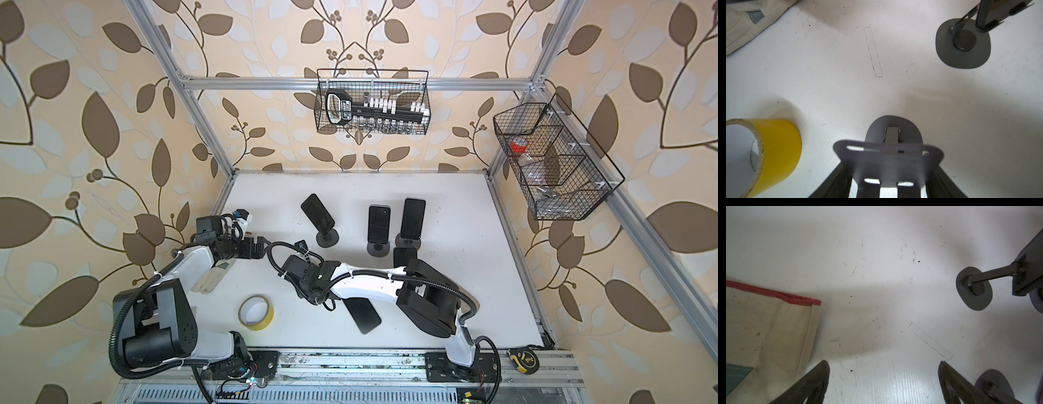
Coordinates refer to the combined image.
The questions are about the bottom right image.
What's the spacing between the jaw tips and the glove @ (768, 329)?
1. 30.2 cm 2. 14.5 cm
2
